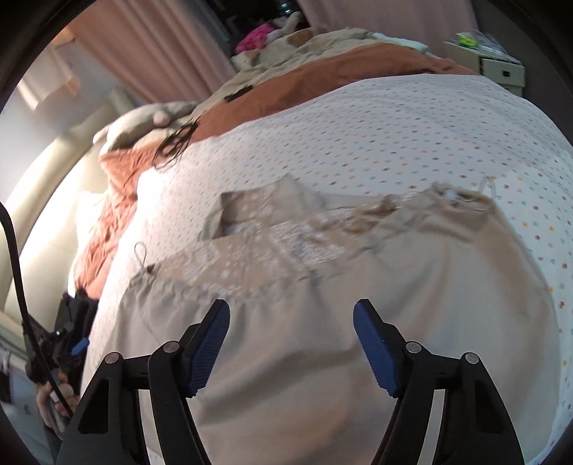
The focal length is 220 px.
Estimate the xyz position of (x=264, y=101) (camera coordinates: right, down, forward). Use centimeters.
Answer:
(-7.2, -43.2, 55.0)

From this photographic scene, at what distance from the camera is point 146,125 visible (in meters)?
0.810

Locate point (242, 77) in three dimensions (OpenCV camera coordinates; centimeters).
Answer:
(-23.5, -85.5, 85.4)

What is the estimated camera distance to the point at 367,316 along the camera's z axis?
0.094 meters

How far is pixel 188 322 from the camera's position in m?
0.276

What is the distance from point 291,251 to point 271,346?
11.8cm

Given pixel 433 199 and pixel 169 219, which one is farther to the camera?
pixel 169 219

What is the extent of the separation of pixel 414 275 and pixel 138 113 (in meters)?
1.291

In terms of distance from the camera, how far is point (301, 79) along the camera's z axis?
1.622ft

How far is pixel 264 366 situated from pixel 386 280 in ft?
0.480

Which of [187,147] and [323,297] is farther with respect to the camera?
[187,147]

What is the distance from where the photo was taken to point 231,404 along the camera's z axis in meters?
0.177

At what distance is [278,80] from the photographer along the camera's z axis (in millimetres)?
541

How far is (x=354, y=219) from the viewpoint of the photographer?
25.1 cm

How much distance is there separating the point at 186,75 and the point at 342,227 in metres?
1.553

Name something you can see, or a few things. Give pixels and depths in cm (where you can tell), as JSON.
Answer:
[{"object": "garment", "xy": [322, 340], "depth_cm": 19.2}, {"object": "black cable", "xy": [176, 143]}, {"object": "brown blanket", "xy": [322, 68], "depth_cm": 47.4}, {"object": "cardboard box", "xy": [501, 68]}, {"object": "lace strip", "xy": [272, 243]}, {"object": "flowered sheet", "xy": [394, 136], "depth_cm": 31.4}]

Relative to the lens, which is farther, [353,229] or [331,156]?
[331,156]

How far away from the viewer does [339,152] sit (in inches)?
13.73
